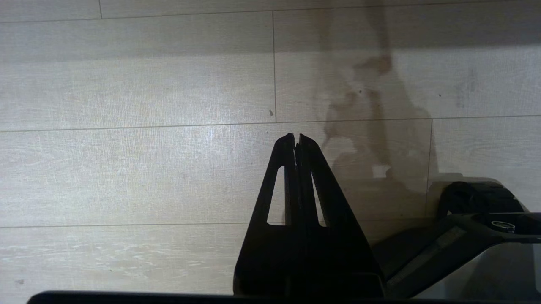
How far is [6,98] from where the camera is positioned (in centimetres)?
51.1

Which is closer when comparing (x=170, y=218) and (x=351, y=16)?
(x=351, y=16)

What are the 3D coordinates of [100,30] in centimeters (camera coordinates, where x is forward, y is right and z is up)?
(48.5, -30.7, 22.0)

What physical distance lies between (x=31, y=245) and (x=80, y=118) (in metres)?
0.298

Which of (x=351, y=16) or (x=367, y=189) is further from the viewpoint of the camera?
(x=367, y=189)

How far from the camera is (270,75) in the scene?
1.619 ft

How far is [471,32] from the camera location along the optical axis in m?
0.471

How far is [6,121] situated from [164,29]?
14.16 inches

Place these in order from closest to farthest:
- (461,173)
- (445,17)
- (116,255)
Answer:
(445,17), (461,173), (116,255)

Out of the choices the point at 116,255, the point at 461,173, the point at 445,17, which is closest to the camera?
the point at 445,17

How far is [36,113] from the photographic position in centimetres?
51.5

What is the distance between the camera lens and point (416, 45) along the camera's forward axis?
1.566 ft

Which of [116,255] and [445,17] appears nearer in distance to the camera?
[445,17]

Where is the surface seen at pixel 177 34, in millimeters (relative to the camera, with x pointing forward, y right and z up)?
(483, -169, 211)

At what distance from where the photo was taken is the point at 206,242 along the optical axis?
1.814ft

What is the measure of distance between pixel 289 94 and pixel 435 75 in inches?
10.27

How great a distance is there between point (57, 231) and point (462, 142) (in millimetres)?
817

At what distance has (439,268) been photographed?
30.3cm

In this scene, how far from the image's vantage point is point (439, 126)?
50.2 centimetres

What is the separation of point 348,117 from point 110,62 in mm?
445

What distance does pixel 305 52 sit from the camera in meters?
0.485

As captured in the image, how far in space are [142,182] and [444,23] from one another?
2.035 feet

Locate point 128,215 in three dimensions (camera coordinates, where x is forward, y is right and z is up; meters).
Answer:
(0.546, -0.289, -0.123)
